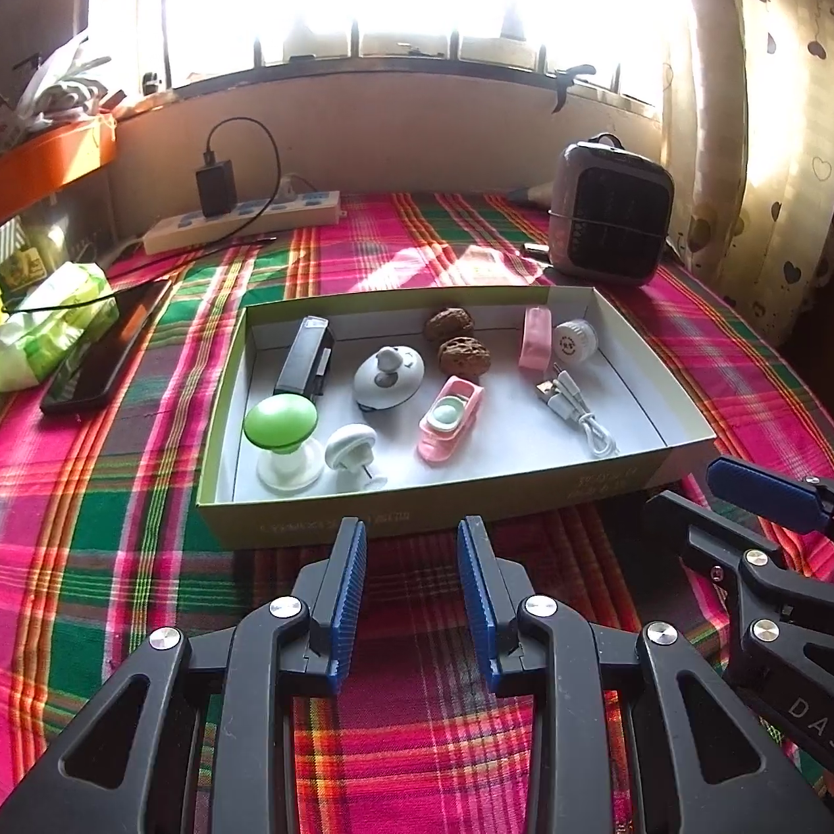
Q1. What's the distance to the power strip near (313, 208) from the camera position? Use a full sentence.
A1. In this image, the depth of the power strip near (313, 208) is roughly 40.6 cm.

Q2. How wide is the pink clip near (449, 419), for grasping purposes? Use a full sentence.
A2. The width across the pink clip near (449, 419) works out to 2.0 cm.

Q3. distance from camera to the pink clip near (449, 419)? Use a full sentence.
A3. The camera depth at the pink clip near (449, 419) is 18.4 cm.

